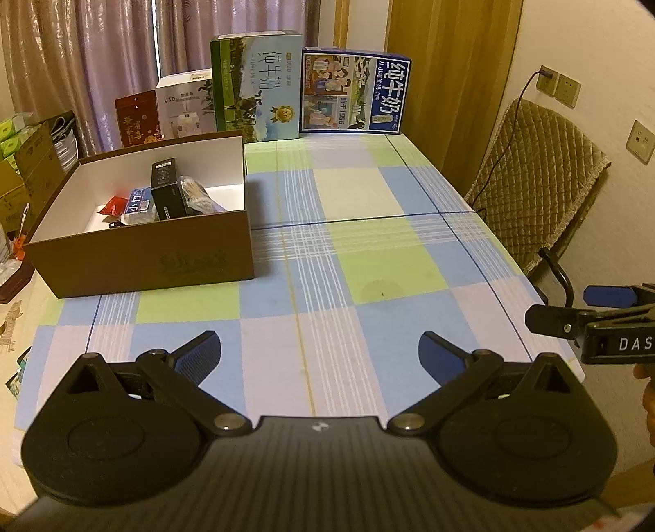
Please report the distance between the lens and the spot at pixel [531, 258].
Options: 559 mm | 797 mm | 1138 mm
797 mm
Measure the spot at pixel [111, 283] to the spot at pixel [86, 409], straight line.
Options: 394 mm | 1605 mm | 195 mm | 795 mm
394 mm
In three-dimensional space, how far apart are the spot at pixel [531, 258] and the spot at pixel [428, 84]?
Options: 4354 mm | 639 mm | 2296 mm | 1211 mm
639 mm
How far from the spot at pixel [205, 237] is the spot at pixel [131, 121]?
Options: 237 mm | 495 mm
495 mm
